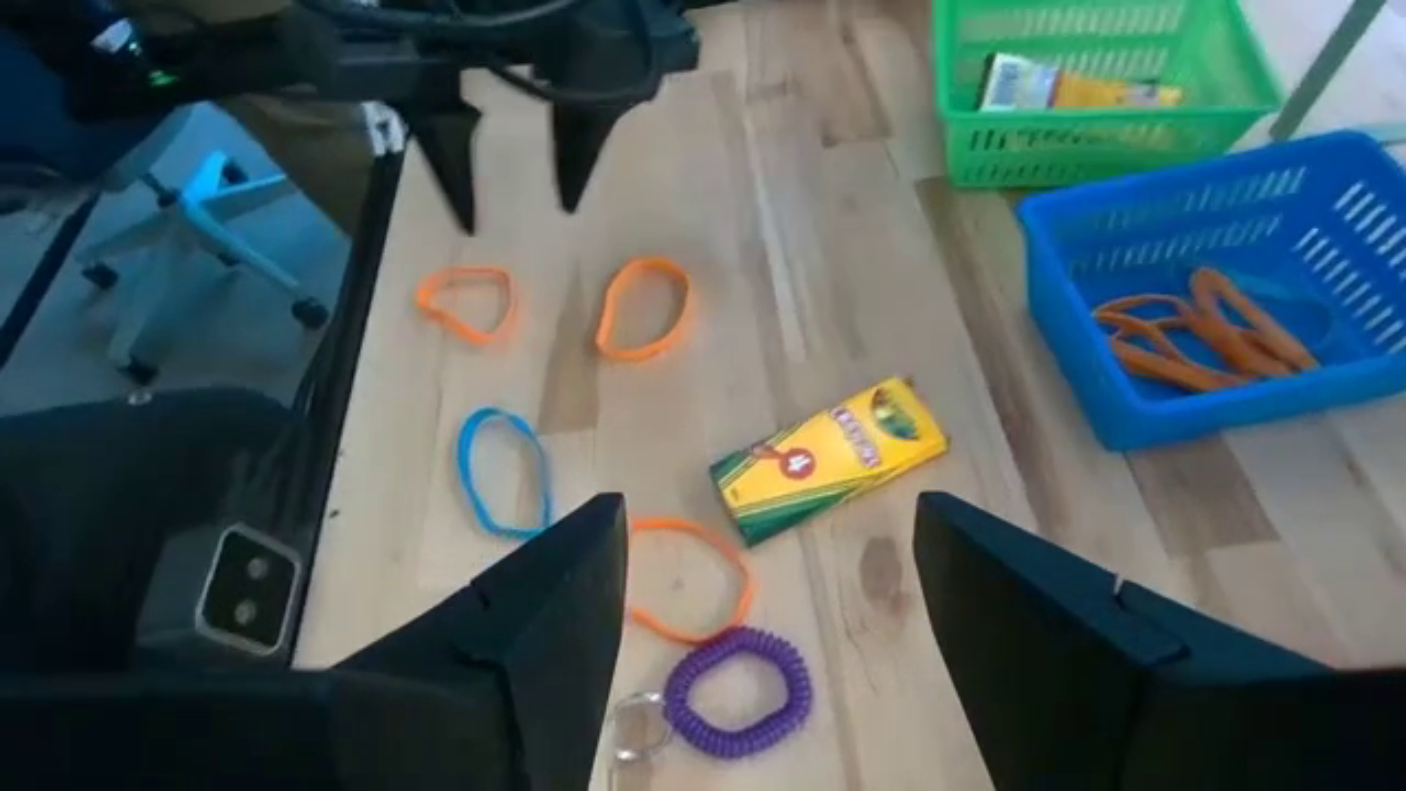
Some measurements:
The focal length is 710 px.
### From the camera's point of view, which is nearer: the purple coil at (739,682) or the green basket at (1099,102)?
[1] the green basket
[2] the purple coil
[2] the purple coil

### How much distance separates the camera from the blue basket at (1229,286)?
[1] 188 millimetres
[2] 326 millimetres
[2] 326 millimetres

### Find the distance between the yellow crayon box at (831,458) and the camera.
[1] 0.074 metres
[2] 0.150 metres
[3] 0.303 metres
[3] 0.303 metres

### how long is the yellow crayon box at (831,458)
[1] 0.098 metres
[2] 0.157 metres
[1] 0.098 metres

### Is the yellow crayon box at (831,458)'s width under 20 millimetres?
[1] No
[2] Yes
[1] No

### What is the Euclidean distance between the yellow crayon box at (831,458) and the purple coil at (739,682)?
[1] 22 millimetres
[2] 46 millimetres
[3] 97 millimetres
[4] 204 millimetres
[3] 97 millimetres

